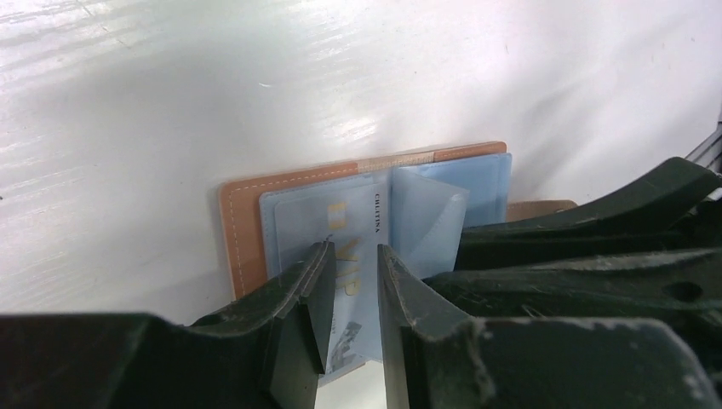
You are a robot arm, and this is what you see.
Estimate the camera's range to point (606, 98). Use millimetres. 276 millimetres
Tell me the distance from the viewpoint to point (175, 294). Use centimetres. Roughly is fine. 13 centimetres
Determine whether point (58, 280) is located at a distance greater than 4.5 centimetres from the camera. yes
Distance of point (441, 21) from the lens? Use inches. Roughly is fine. 7 inches
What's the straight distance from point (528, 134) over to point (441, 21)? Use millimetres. 98 millimetres
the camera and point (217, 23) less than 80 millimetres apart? no
